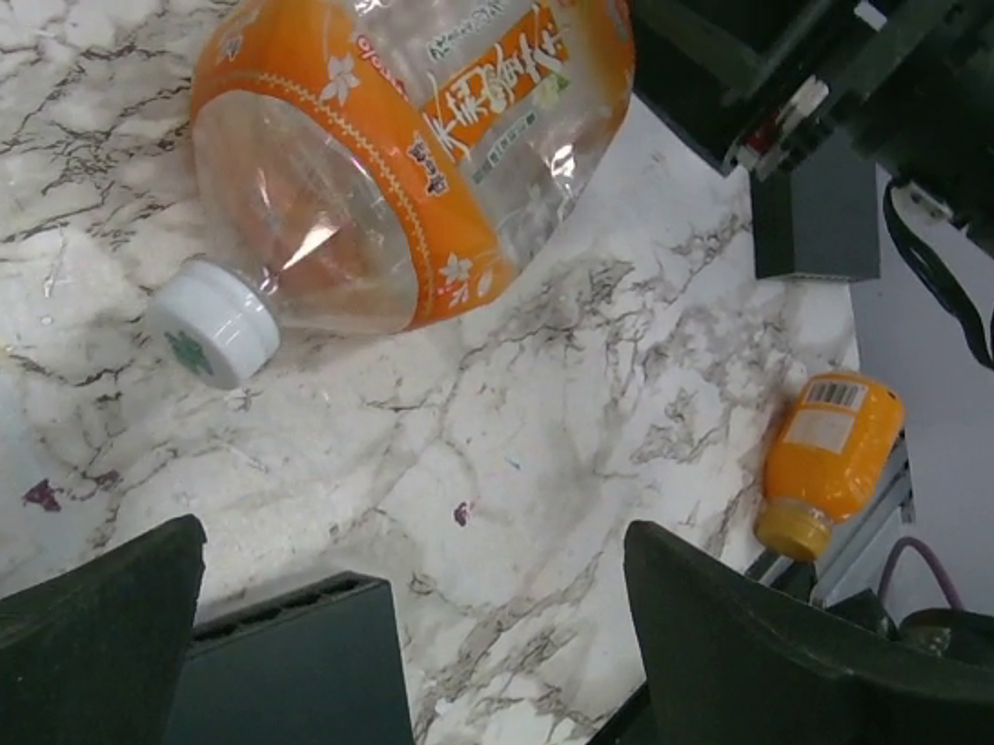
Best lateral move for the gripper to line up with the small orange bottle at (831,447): right.
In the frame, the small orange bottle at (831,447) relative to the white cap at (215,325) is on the right.
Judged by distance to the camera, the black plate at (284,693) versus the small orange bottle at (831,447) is closer.
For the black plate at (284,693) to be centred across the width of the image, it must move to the right.
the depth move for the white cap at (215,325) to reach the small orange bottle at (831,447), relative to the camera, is farther
